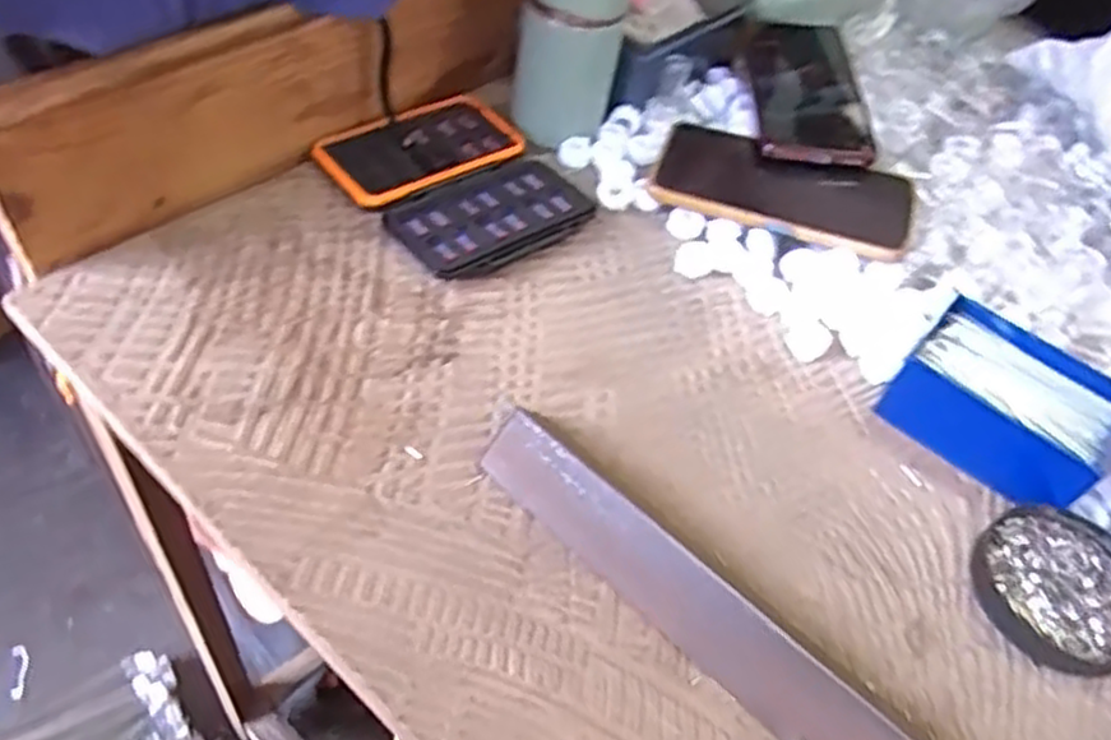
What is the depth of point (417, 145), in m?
0.561
